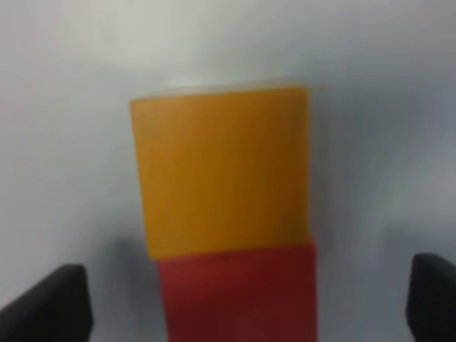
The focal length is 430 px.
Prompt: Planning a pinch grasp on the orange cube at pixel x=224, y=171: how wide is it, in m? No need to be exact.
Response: 0.04

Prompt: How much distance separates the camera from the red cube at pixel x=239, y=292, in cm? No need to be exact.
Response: 12

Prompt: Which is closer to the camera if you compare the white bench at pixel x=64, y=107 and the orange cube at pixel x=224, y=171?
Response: orange cube

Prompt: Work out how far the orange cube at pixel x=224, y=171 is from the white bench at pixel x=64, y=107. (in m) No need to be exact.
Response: 0.06

